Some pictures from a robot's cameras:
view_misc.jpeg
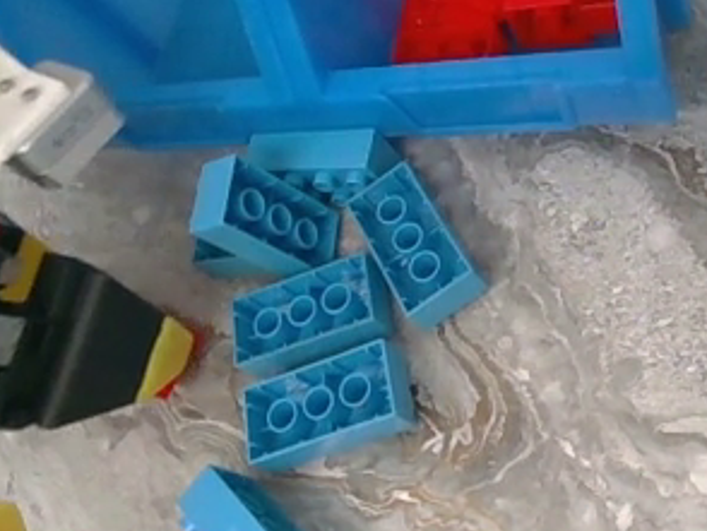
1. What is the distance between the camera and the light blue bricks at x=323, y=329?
39 cm
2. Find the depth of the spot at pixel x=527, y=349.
36 cm
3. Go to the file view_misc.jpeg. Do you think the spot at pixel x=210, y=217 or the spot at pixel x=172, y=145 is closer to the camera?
The spot at pixel x=210, y=217
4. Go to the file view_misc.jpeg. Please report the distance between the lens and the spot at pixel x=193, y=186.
48 cm
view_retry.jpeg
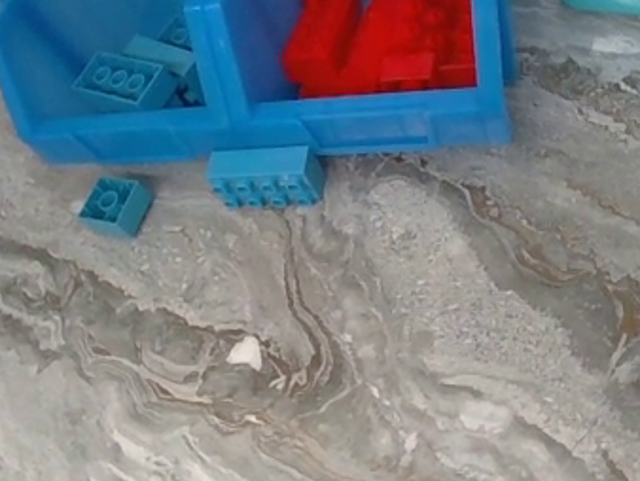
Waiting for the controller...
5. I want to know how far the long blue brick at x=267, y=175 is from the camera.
42 cm
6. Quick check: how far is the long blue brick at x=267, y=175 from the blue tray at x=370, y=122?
7 cm
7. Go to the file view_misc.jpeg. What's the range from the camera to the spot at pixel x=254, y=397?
39 cm
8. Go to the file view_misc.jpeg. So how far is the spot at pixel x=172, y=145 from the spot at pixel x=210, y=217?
10 cm
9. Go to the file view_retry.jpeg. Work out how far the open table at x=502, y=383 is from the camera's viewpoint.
35 cm
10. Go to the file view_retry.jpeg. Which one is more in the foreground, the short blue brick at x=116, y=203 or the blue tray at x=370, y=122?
The blue tray
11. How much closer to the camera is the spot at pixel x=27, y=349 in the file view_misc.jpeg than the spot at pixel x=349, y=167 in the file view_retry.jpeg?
8 cm
